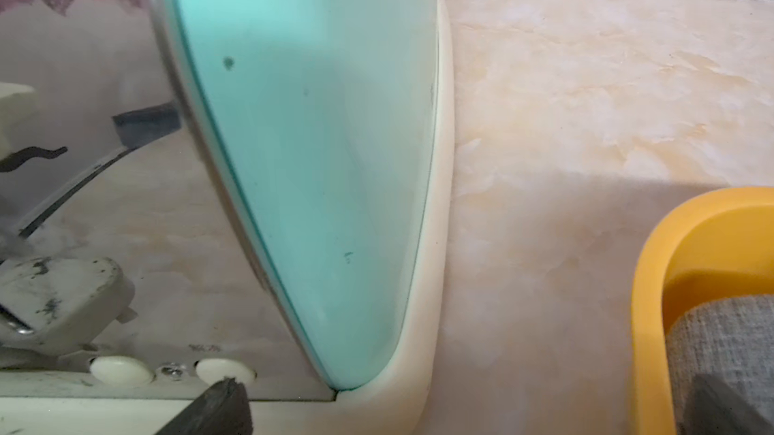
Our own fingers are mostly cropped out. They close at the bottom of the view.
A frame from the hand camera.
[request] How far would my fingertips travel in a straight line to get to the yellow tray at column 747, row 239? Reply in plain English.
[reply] 10.5 cm in a straight line.
